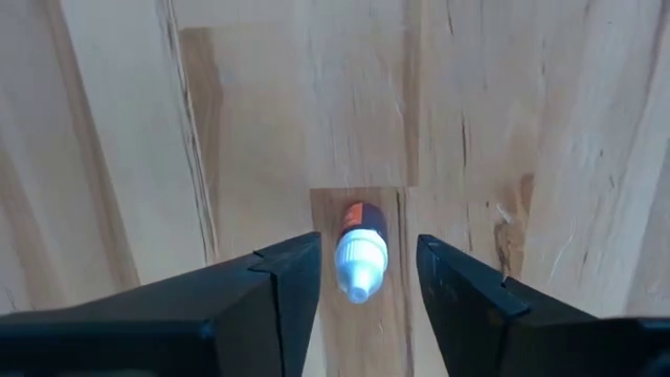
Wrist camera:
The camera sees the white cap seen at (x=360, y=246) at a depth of 10.7 centimeters.
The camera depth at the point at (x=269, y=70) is 12.8 centimeters.
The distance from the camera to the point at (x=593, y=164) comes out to 12.8 centimeters.
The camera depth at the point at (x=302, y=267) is 8.3 centimeters.
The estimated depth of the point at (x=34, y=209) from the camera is 15.9 centimeters.
